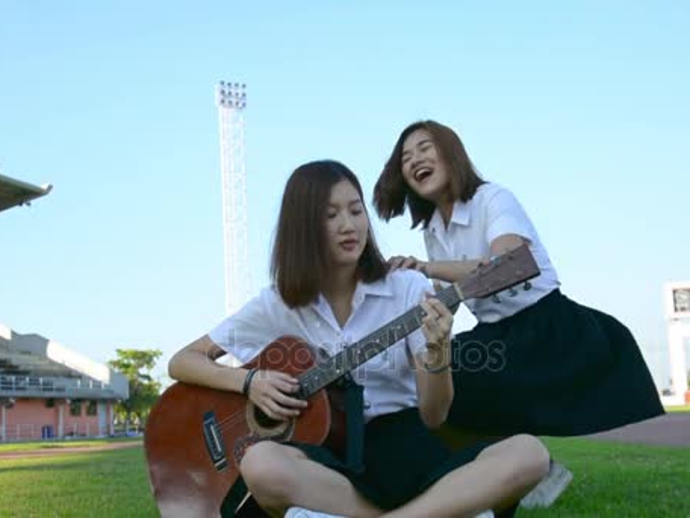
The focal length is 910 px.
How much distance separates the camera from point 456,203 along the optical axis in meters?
3.56

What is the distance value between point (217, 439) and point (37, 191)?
3042 cm

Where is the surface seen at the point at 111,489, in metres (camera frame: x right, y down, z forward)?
(-1.79, 1.77, 7.03)

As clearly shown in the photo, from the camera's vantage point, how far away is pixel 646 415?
327cm

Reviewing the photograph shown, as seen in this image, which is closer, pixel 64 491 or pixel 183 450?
pixel 183 450

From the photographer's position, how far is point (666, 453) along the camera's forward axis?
391 inches

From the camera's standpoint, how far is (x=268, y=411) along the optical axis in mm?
2944

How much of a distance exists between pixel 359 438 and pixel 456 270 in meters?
0.77

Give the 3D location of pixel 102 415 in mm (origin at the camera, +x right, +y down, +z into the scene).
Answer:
(-11187, 7217, 42289)

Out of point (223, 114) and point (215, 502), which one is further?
point (223, 114)

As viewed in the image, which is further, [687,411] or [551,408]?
[687,411]

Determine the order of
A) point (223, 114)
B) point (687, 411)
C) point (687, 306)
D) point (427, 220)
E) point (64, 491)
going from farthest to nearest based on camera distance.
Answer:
point (687, 306) → point (223, 114) → point (687, 411) → point (64, 491) → point (427, 220)

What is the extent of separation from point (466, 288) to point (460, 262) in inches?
19.3

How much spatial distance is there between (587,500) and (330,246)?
110 inches

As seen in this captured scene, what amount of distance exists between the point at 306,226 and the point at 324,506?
913mm

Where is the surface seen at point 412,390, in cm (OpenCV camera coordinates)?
(22, 43, 300)

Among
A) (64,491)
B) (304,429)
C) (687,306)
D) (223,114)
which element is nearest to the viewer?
(304,429)

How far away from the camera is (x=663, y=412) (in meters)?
3.31

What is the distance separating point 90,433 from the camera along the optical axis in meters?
40.8

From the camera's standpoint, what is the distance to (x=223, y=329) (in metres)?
3.27

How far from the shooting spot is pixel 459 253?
3569 millimetres

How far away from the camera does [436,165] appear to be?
11.6 feet

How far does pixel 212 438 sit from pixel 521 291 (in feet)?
4.01
